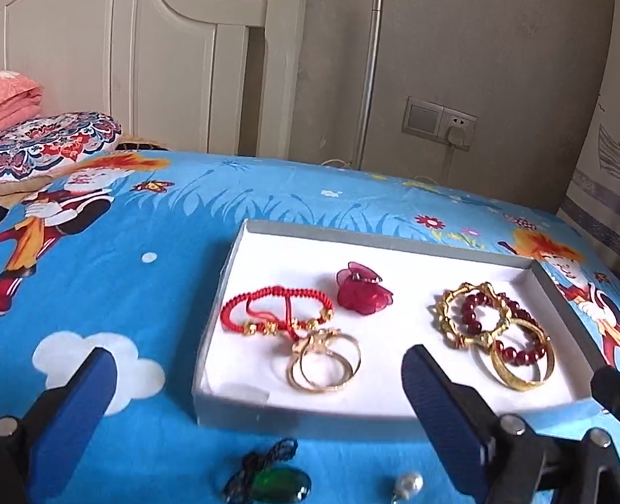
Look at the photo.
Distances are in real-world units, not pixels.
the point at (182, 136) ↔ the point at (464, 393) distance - 0.918 m
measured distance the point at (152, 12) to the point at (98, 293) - 0.818 m
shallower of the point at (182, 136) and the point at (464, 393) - the point at (464, 393)
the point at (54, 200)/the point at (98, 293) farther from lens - the point at (54, 200)
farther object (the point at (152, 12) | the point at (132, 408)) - the point at (152, 12)
